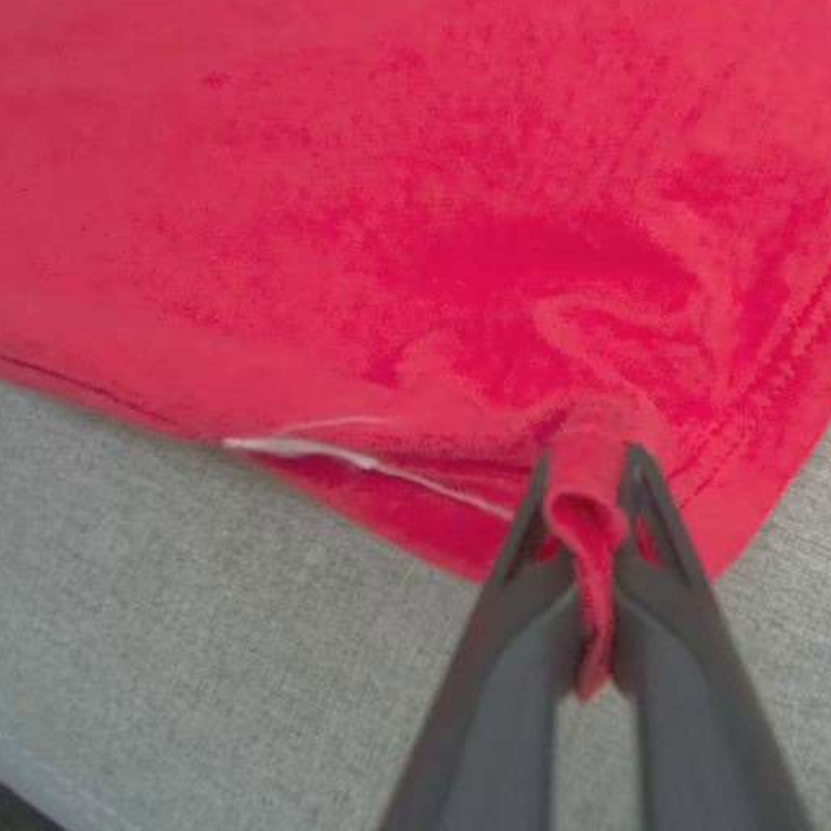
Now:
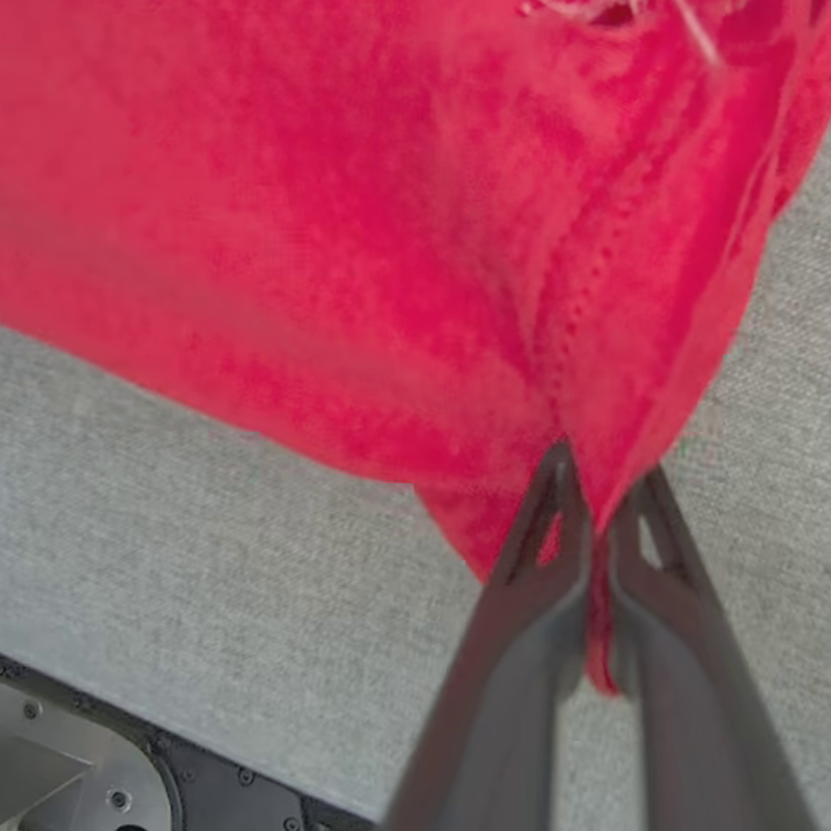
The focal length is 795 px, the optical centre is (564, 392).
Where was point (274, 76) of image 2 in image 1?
[573, 291]
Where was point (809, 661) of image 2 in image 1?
out of view
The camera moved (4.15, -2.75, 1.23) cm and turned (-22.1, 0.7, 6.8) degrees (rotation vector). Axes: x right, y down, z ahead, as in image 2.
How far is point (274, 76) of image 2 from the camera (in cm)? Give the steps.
Match in image 1: (573, 291)
Lens distortion: small
With the camera's turn undone = (573, 291) rotated by (22.1, -0.7, -6.8) degrees = (530, -54)
Shift in x = 530 - 274 = 256 px
Pixels from centre = 530 - 564 = -34 px
Depth = (focal length * move right - pixels from centre * move ahead) / shift = (795 * 4.15 - (-34) * 1.23) / 256 = (3299.25 - (-41.82)) / 256 = 3341.07 / 256 = 13.1 cm
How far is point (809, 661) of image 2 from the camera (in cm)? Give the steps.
Match in image 1: out of view, so can't triangulate
Estimated depth ≈ 14.1 cm
